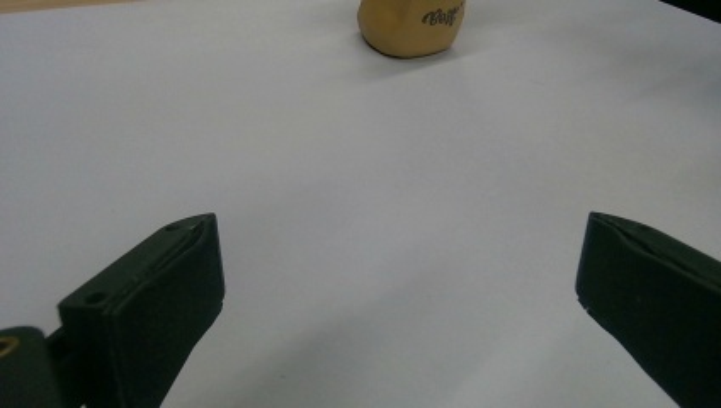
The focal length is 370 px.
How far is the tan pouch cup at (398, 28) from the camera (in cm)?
29.8
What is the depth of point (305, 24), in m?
0.318
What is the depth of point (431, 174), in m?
0.208
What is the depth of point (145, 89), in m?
0.231
